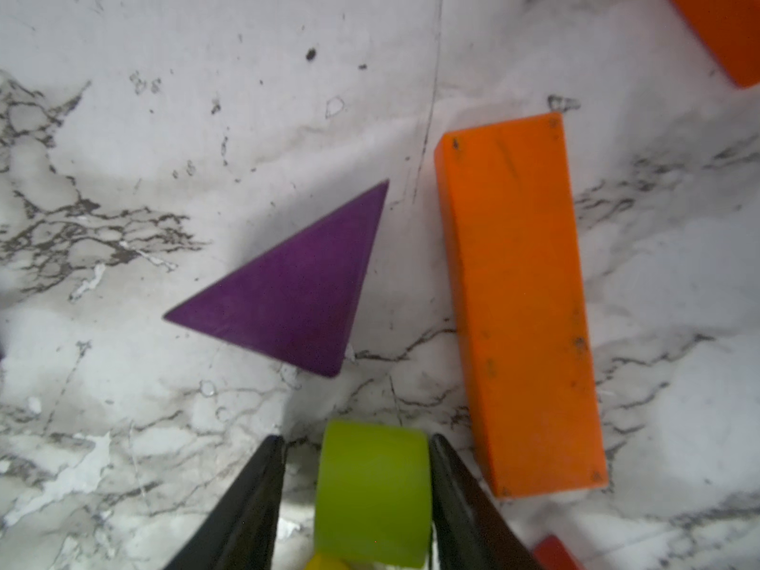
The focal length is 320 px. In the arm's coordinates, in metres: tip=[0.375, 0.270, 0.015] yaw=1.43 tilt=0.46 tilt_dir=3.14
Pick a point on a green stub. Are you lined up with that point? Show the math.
Green stub: pixel (374, 494)
Going straight down, the gripper lands at: (357, 459)
Offset right in the picture ~ 0.005 m
Offset up in the picture ~ 0.002 m
Picture right, in the arm's axes = (cos(yaw), sin(yaw)) = (cos(1.43), sin(1.43)) = (0.140, 0.990)
Picture up, in the arm's axes = (-sin(yaw), cos(yaw)) = (-0.990, 0.140)
Move = offset right * picture right + offset up * picture up = 0.005 * (0.140, 0.990) + 0.002 * (-0.990, 0.140) = (-0.001, 0.005) m
New position = tip + move = (0.375, 0.270) + (-0.001, 0.005) = (0.374, 0.275) m
Length of the move = sqrt((-0.001)**2 + 0.005**2) = 0.005 m
Lined up (within 0.02 m)? 0.005 < 0.02, so yes
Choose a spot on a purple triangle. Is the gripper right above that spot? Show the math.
Purple triangle: pixel (295, 290)
Going straight down, the gripper lands at: (357, 459)
Offset right in the picture ~ -0.012 m
Offset up in the picture ~ 0.049 m
Picture right, in the arm's axes = (cos(yaw), sin(yaw)) = (cos(1.43), sin(1.43)) = (0.140, 0.990)
Picture up, in the arm's axes = (-sin(yaw), cos(yaw)) = (-0.990, 0.140)
Move = offset right * picture right + offset up * picture up = -0.012 * (0.140, 0.990) + 0.049 * (-0.990, 0.140) = (-0.050, -0.005) m
New position = tip + move = (0.375, 0.270) + (-0.050, -0.005) = (0.325, 0.265) m
Length of the move = sqrt((-0.050)**2 + (-0.005)**2) = 0.050 m
Lined up (within 0.02 m)? 0.050 >= 0.02, so no
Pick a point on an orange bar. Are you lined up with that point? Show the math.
Orange bar: pixel (522, 306)
Going straight down, the gripper lands at: (357, 459)
Offset right in the picture ~ 0.041 m
Offset up in the picture ~ 0.045 m
Picture right, in the arm's axes = (cos(yaw), sin(yaw)) = (cos(1.43), sin(1.43)) = (0.140, 0.990)
Picture up, in the arm's axes = (-sin(yaw), cos(yaw)) = (-0.990, 0.140)
Move = offset right * picture right + offset up * picture up = 0.041 * (0.140, 0.990) + 0.045 * (-0.990, 0.140) = (-0.039, 0.047) m
New position = tip + move = (0.375, 0.270) + (-0.039, 0.047) = (0.336, 0.317) m
Length of the move = sqrt((-0.039)**2 + 0.047**2) = 0.061 m
Lined up (within 0.02 m)? 0.061 >= 0.02, so no
